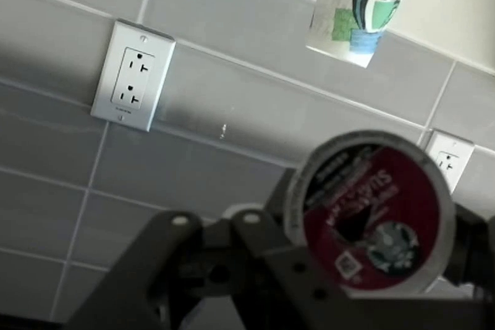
Vertical direction of the wall outlet from the coffee pod in the frame: up
the coffee pod is the destination; in depth from the camera, the wall outlet goes closer
To reach the horizontal middle of the picture, the coffee pod must slide left.
The side of the image the wall outlet must move toward to reach the coffee pod is the right.
